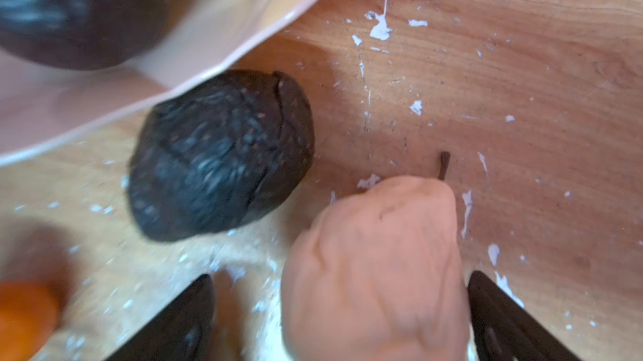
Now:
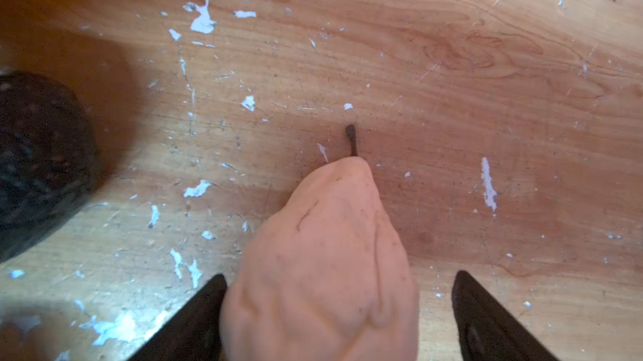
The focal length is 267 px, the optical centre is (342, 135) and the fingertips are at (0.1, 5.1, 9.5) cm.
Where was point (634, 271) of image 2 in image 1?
out of view
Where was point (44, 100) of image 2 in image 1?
[299, 96]
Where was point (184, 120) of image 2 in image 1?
[360, 118]
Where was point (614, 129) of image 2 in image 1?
out of view
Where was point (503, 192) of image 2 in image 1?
out of view
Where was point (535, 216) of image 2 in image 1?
out of view
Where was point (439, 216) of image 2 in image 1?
[599, 242]
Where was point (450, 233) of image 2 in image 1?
[610, 261]
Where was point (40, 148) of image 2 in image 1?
[303, 137]
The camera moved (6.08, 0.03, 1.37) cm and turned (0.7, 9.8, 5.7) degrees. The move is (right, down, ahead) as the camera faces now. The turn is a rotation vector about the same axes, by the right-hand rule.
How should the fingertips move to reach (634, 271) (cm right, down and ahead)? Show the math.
Same point in image 1: out of view, so can't triangulate
Depth ≈ 17.0 cm
Right of the camera ≈ 18.6 cm
Down from the camera ≈ 8.1 cm
From the fingertips = (right, down, depth) - fingertips = (18.6, 8.1, 17.0) - (0.1, 5.1, 9.5) = (18.5, 3.0, 7.5) cm
Between the fingers? no
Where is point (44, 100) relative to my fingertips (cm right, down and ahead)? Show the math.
Same point in image 1: (299, 96)
Lens distortion: small
With the camera's turn undone = (299, 96) rotated by (-0.7, -9.8, -5.7) degrees = (247, 105)
Shift in x = 247 - 44 = 203 px
Pixels from centre = 247 - 342 = -95 px
Depth = (focal length × move right - pixels from centre × move ahead) / shift = (267 × 6.08 - (-95) × 1.37) / 203 = (1623.36 - (-130.15)) / 203 = 1753.51 / 203 = 8.6 cm
Right of the camera = (x - centre x) × depth / focal length = (44 - 342) × 8.6 / 267 = -9.6 cm
Down from the camera = (y - centre y) × depth / focal length = (100 - 135) × 8.6 / 267 = -1.1 cm
From the fingertips = (right, down, depth) - fingertips = (-9.6, -1.1, 8.6) - (0.1, 5.1, 9.5) = (-9.7, -6.2, -0.9) cm
Between the fingers? no
